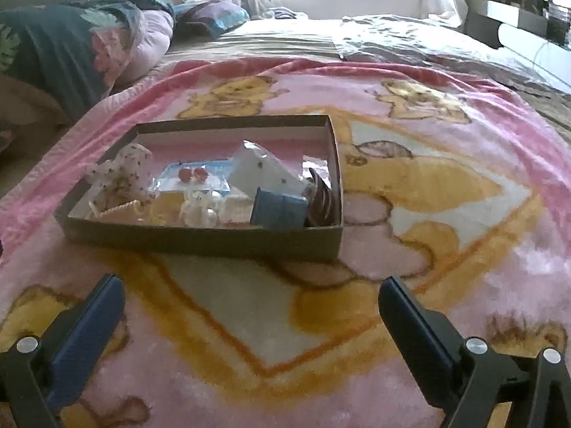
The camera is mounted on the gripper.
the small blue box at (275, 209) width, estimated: 29 mm.
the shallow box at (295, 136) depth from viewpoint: 438 mm.
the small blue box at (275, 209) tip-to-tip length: 43 mm.
